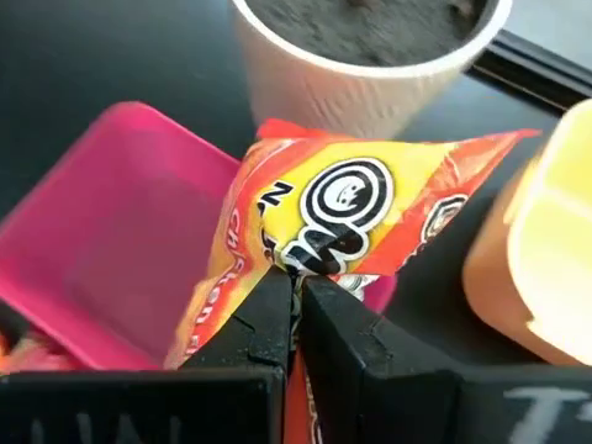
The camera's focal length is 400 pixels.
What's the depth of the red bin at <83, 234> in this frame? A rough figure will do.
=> 26 centimetres
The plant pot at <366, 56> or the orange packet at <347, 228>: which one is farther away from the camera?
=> The plant pot
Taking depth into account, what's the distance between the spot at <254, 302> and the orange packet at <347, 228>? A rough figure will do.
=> 3 centimetres
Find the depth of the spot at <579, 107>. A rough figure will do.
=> 25 centimetres
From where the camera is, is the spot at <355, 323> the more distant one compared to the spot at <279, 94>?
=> No
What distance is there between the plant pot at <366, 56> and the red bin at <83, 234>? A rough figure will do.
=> 20 centimetres
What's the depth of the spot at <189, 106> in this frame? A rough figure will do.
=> 31 centimetres
